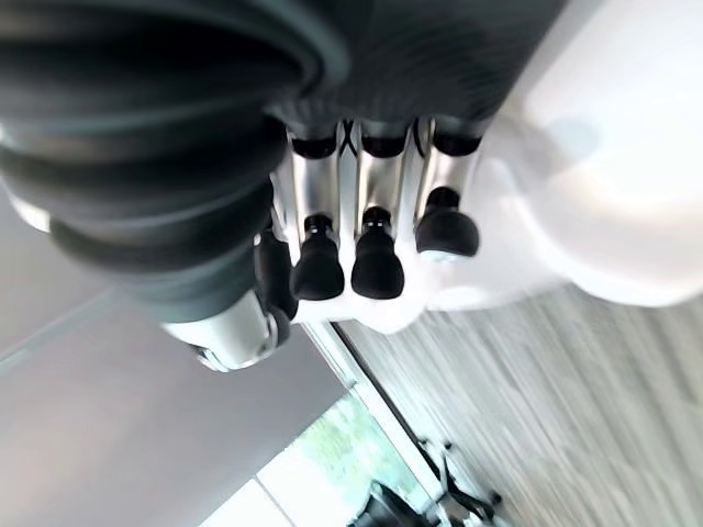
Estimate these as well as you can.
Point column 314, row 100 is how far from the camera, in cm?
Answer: That's 7.2cm.
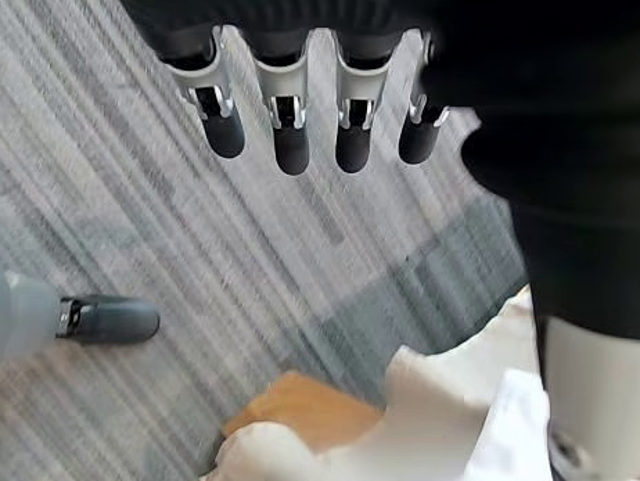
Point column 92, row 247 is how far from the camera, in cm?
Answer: That's 58.2cm.
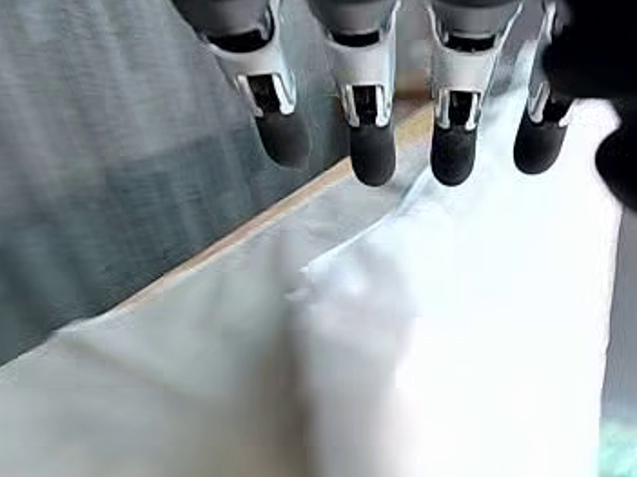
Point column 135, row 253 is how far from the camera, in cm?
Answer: That's 89.1cm.
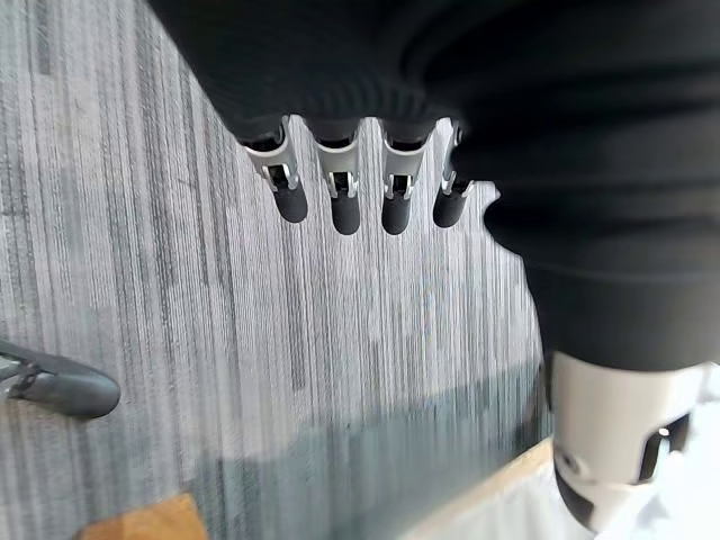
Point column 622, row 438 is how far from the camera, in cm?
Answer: That's 6.6cm.
